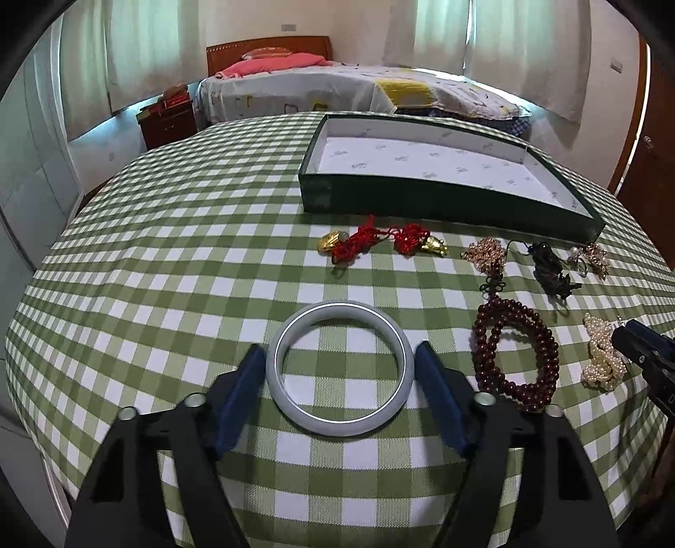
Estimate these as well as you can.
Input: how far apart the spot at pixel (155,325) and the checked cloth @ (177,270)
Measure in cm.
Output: 4.7 centimetres.
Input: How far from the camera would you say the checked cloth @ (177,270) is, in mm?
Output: 160 millimetres.
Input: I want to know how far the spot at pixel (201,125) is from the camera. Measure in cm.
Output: 166.7 centimetres.
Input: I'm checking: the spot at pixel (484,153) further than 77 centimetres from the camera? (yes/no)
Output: No.
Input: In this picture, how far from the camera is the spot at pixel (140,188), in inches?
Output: 10.4 inches.
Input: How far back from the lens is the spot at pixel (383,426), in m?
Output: 0.099 metres.
